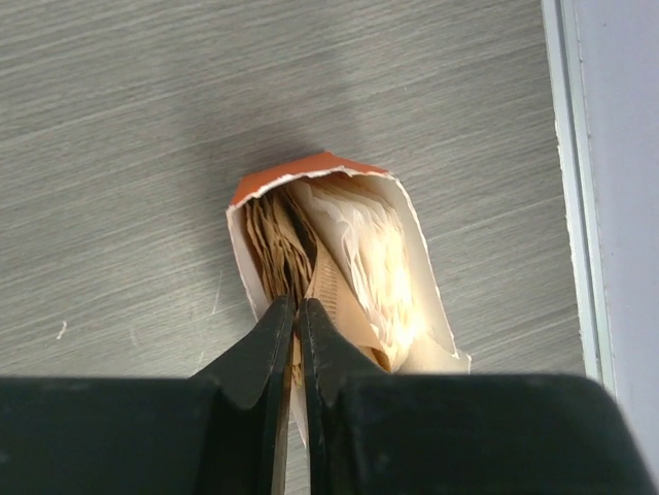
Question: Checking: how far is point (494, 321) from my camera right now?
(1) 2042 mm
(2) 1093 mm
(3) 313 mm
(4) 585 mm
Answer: 3

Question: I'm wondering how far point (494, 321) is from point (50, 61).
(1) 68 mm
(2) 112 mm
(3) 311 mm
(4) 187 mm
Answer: 3

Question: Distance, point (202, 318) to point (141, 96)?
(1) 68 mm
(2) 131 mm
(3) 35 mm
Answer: 2

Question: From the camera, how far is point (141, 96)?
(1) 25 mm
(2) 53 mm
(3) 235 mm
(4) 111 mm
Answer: 3

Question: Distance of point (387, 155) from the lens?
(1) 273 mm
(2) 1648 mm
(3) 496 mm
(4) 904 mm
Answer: 1

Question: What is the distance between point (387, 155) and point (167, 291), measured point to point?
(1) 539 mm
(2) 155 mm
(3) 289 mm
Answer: 2

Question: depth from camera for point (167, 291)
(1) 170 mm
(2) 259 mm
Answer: 2

